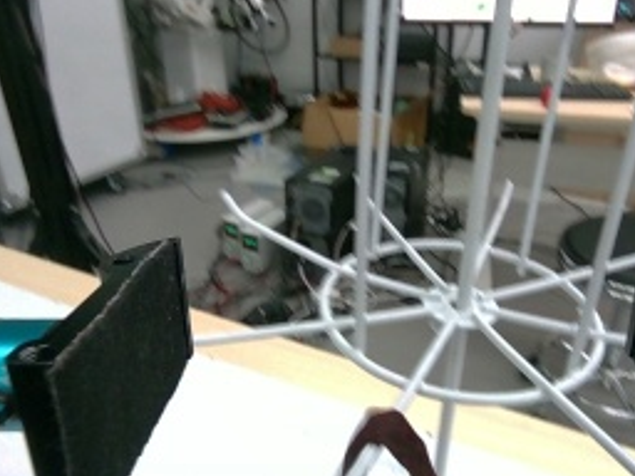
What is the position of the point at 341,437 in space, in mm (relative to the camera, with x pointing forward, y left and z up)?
(394, -18, -147)

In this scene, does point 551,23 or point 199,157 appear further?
point 199,157

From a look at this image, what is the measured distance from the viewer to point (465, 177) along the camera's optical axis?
260.5cm

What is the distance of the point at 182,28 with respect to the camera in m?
2.931

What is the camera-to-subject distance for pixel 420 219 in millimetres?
1939

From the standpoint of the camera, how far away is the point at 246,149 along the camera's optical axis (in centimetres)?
297.2

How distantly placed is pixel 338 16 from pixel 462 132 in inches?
45.41

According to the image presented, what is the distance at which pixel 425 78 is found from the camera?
3048 millimetres

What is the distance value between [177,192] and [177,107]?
2.550 feet

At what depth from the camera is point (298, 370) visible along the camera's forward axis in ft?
1.555

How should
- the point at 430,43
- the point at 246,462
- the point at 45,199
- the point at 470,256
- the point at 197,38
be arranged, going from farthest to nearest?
the point at 197,38
the point at 430,43
the point at 45,199
the point at 246,462
the point at 470,256

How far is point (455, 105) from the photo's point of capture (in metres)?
2.688

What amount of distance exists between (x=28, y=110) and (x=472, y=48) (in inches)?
90.05

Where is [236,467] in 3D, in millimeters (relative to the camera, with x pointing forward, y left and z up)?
(375, 55, -159)

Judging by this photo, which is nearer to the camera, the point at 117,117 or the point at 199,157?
the point at 117,117

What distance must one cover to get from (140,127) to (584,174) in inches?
77.03

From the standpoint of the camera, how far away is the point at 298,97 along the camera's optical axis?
3.422m

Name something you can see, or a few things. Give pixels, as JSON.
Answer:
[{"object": "strap", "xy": [400, 457]}, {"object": "rack", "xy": [457, 308]}]
